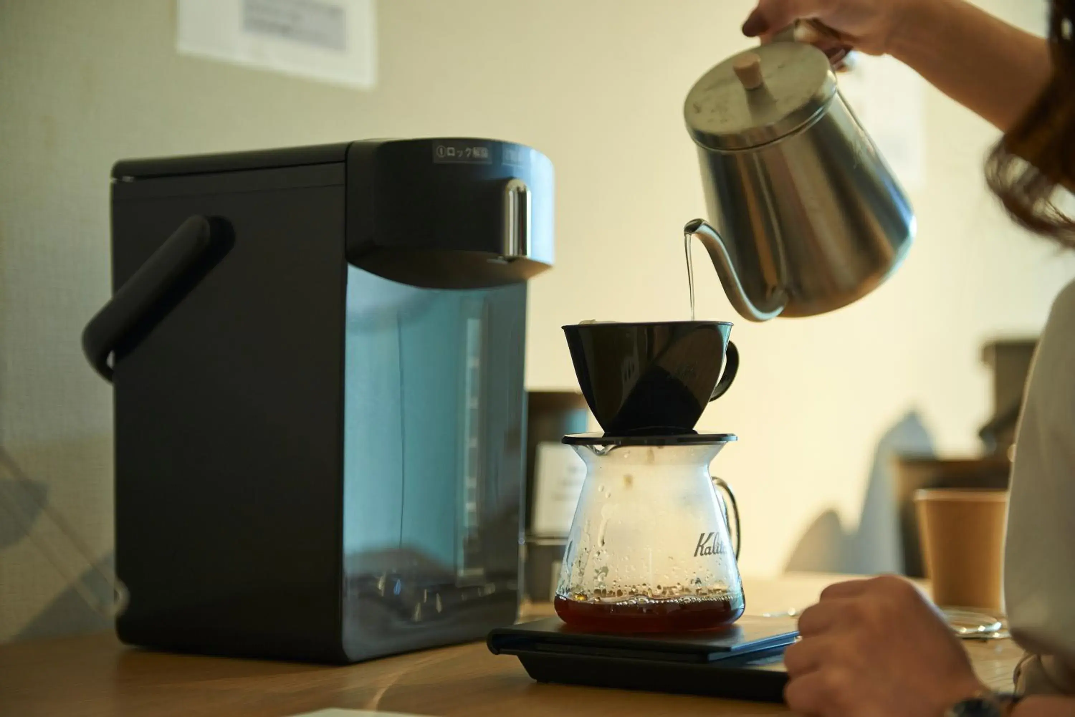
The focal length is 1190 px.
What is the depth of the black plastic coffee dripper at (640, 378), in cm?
74.2
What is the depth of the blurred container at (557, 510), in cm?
111.5
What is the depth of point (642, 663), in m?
0.69
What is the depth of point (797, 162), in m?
0.85
